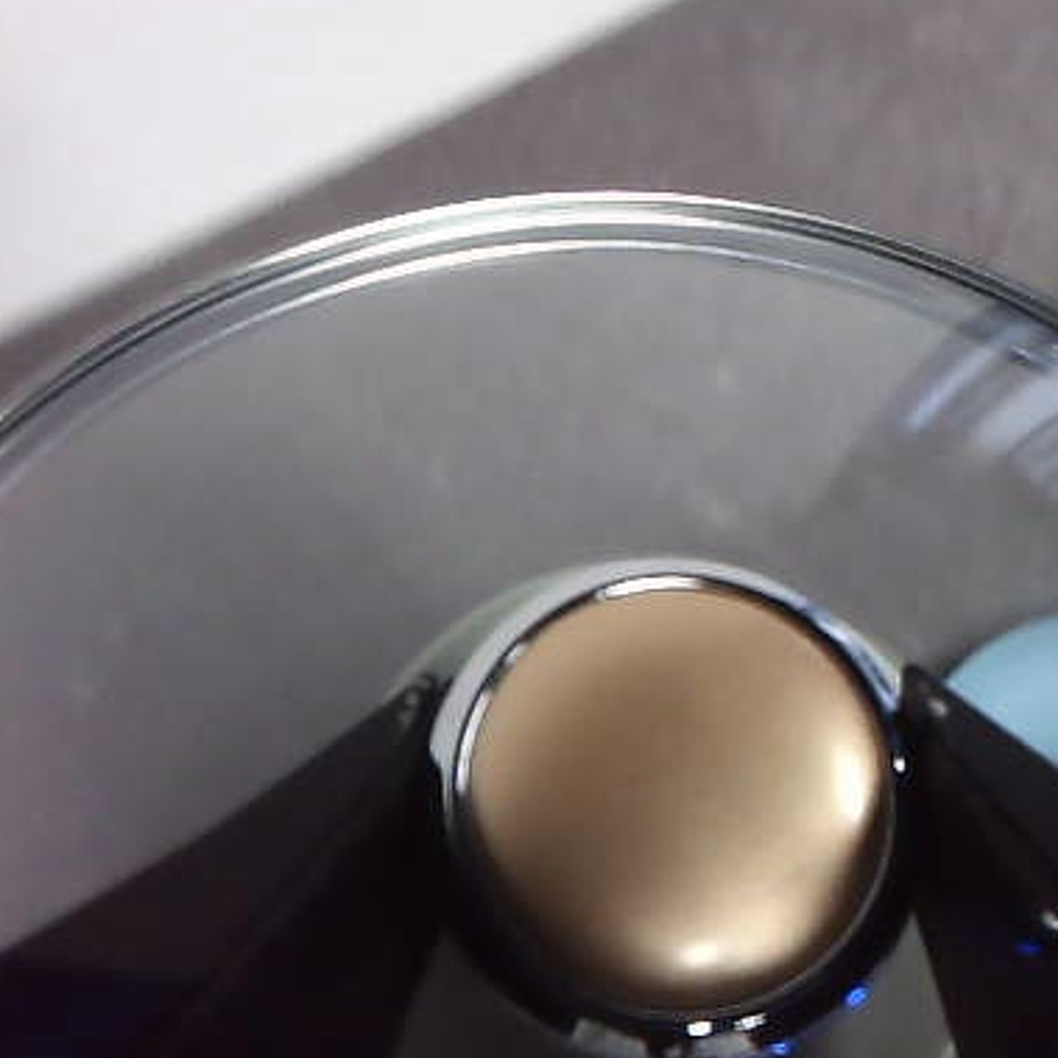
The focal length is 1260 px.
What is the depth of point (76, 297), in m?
0.70
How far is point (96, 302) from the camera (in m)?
0.70
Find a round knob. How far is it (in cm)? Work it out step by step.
Position in the image: (674, 799)
Edges: (442, 812), (911, 812)
Apparent size = 911 − 442 = 469 px
Actual size ≈ 3.9 cm
Distance = focal length × actual size ÷ apparent size = 1260 × 3.9 ÷ 469 = 10.5 cm
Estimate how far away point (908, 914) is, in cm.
11.3
